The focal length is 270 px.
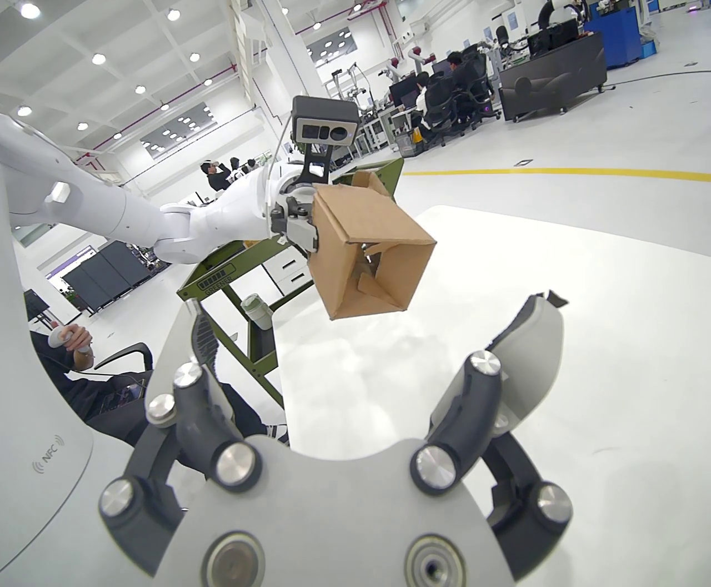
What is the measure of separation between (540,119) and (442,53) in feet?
12.085

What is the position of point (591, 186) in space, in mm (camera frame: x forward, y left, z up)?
(1637, -1623, 638)

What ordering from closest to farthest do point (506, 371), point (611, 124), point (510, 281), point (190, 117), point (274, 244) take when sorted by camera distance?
point (506, 371) < point (510, 281) < point (274, 244) < point (611, 124) < point (190, 117)

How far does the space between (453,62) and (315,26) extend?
353.8 cm

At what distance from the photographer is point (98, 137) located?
513.8 cm

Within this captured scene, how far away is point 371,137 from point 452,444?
580.0 centimetres

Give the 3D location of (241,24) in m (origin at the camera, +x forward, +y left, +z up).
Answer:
(4.236, 1.719, 4.358)

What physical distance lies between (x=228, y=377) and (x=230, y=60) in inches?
270.10

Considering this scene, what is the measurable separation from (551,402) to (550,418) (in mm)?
19

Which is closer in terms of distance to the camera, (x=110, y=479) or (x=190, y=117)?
(x=110, y=479)

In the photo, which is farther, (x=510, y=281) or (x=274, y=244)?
(x=274, y=244)

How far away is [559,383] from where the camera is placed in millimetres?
283

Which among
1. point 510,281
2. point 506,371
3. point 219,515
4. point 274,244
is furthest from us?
point 274,244

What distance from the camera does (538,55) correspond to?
2886 mm

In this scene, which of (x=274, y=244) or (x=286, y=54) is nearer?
(x=274, y=244)

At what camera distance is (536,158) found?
234.3 cm

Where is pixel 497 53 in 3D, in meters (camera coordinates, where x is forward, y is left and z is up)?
(3.509, -2.175, 3.256)

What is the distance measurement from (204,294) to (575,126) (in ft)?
12.037

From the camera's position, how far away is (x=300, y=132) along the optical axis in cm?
27.1

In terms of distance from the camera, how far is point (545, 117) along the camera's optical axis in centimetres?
316.4

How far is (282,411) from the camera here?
1259mm

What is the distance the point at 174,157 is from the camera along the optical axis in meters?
5.397

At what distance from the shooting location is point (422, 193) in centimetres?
292.5
